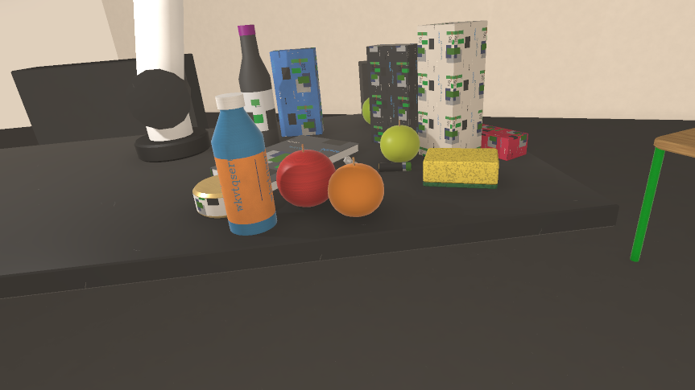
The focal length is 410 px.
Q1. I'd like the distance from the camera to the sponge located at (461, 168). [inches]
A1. roughly 21.8 inches

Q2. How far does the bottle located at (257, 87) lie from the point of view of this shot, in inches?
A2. roughly 29.8 inches

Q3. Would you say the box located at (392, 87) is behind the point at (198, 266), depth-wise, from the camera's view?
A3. yes

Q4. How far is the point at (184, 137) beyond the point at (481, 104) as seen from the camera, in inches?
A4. roughly 6.6 inches

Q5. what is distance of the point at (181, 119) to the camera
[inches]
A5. roughly 30.7 inches

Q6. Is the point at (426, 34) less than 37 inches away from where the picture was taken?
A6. yes

